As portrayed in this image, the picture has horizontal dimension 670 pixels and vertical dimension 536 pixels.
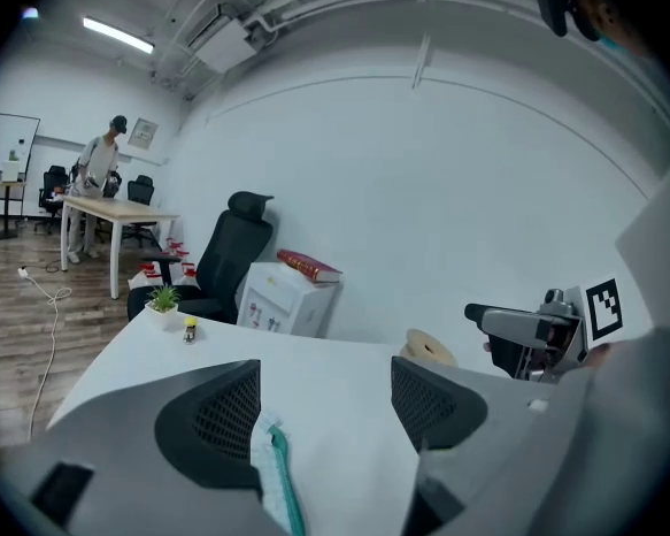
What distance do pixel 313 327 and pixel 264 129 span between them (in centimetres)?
154.6

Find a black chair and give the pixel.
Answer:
(233, 259)

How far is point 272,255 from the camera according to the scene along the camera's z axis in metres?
1.05

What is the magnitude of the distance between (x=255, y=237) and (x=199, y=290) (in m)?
0.64

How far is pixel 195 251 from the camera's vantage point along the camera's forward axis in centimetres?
151.4

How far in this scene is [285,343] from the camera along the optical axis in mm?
417

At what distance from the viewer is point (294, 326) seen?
0.64 metres

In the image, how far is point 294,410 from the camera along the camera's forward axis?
242 millimetres

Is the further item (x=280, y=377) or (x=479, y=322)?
(x=280, y=377)

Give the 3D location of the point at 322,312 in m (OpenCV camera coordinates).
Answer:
(-0.062, 0.221, 0.847)

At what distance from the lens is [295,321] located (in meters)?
0.63

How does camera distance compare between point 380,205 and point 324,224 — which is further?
point 324,224

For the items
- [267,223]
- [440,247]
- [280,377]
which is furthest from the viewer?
[267,223]

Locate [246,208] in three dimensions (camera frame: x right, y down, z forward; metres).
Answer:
(-0.507, -0.346, 0.909)

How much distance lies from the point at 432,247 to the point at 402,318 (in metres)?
0.34

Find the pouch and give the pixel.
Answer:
(280, 487)

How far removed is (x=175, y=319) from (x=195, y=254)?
5.503 ft

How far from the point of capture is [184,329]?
0.954 feet

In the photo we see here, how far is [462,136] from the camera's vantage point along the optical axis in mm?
624
